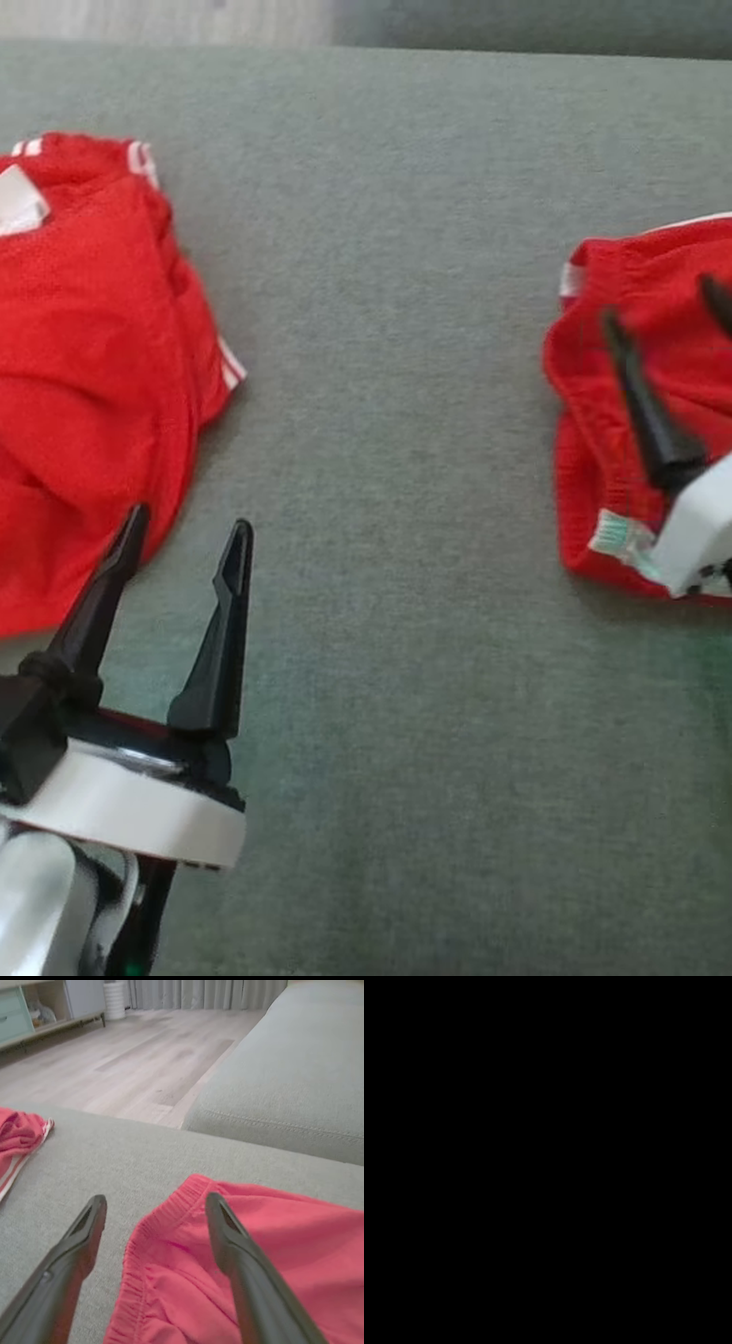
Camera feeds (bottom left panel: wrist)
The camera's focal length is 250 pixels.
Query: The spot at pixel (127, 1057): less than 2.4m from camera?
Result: yes
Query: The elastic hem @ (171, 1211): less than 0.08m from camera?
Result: no
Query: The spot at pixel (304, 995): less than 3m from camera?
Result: yes
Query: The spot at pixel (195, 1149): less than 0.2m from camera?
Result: no
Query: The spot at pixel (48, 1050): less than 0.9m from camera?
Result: no
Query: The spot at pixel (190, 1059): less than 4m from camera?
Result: yes
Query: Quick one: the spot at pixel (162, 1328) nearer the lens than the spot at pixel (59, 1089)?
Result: yes
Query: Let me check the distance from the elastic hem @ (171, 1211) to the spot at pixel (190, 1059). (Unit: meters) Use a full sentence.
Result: The vector from the elastic hem @ (171, 1211) to the spot at pixel (190, 1059) has a length of 1.76m.
